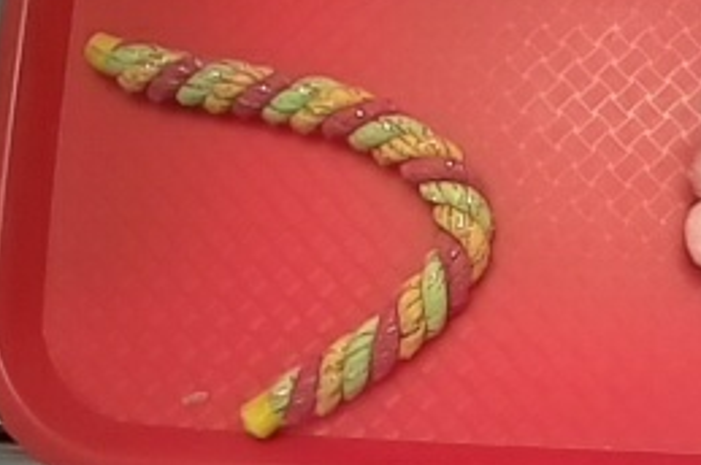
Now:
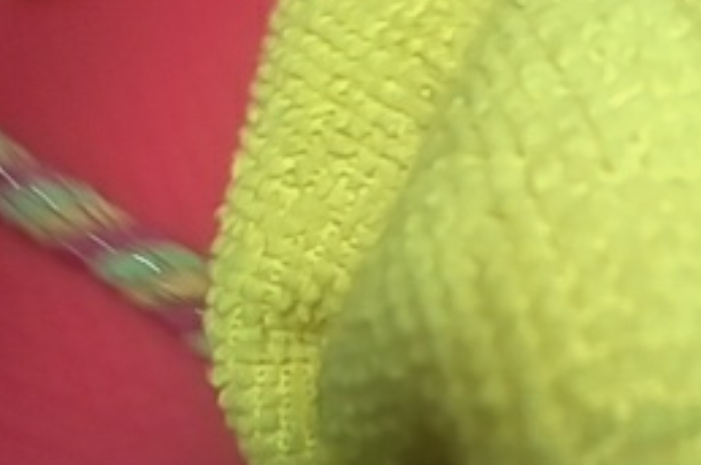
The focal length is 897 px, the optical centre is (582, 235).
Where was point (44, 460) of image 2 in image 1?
[269, 270]
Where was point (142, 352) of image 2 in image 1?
[315, 170]
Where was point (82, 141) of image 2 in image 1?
[223, 37]
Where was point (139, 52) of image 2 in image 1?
out of view
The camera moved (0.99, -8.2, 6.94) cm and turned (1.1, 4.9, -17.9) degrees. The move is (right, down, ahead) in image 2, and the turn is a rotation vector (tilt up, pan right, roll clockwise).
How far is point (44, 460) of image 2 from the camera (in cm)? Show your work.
In image 1: (269, 270)
Lens distortion: too large to triangulate
Estimated depth ~ 23.6 cm
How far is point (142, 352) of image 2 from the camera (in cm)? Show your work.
In image 1: (315, 170)
Lens distortion: too large to triangulate
Estimated depth ~ 24.1 cm
